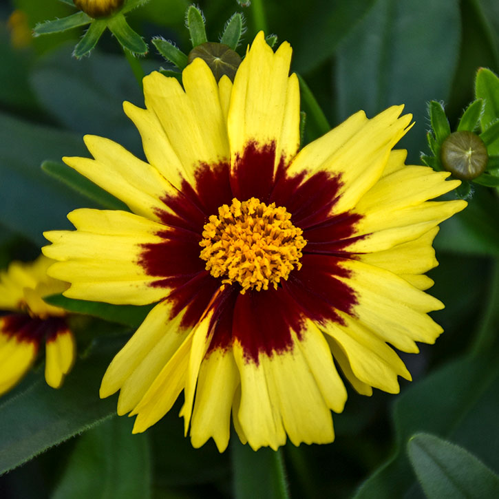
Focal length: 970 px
true width of the flower disc florets seen at column 252, row 244 - 13 mm
range to the flower disc florets seen at column 252, row 244 - 123 mm
distance from camera to the coreopsis flower seen at column 257, row 253 - 122 mm
the coreopsis flower seen at column 257, row 253 est. width - 49 mm
the yellow petal seen at column 266, row 102 est. width - 8 mm
depth at the green flower bud seen at column 217, row 58 - 121 mm
